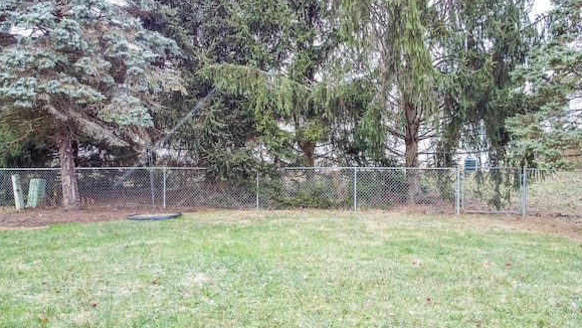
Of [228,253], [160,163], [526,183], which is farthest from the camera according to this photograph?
[160,163]

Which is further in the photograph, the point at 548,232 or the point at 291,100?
the point at 291,100

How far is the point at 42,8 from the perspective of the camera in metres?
7.62

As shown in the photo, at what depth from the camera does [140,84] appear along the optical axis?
28.0ft

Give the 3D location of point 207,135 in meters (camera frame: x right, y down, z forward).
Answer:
(-2.00, -0.69, 9.50)

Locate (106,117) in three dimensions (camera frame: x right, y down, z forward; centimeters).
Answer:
(-378, -96, 811)

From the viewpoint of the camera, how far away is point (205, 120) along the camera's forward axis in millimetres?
9417

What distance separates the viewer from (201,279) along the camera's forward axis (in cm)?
408

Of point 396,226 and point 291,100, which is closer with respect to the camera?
point 396,226

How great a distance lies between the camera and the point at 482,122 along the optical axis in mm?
9388

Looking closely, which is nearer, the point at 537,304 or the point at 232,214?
the point at 537,304

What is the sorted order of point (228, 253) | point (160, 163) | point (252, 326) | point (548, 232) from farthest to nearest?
1. point (160, 163)
2. point (548, 232)
3. point (228, 253)
4. point (252, 326)

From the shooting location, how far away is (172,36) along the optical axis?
977 cm

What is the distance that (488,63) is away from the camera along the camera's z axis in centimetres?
836

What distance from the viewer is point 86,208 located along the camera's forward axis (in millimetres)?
9830

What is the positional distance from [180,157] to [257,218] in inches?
139

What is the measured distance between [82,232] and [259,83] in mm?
4926

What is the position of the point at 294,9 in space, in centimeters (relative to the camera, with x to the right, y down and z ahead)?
(8, -391, 999)

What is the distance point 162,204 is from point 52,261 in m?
5.53

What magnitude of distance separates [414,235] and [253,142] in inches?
195

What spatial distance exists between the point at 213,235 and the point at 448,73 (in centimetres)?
601

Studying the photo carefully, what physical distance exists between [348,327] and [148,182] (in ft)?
28.8

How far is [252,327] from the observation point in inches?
115
